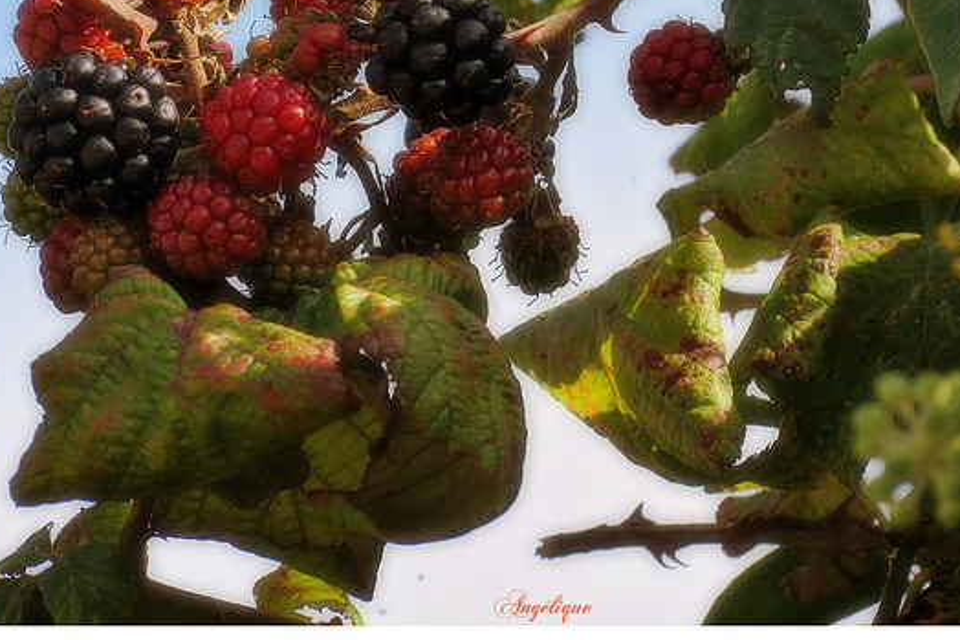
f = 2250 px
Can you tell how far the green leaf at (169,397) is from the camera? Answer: Depth: 25.6cm.
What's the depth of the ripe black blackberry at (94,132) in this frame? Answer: It's roughly 28.1cm from the lens.
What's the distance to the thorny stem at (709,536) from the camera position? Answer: The thorny stem at (709,536) sits about 31.3cm away.
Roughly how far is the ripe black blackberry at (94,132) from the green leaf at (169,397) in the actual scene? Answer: Estimated: 4.1cm.
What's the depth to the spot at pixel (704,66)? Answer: It's about 30.6cm away.
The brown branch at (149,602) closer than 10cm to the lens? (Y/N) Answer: N
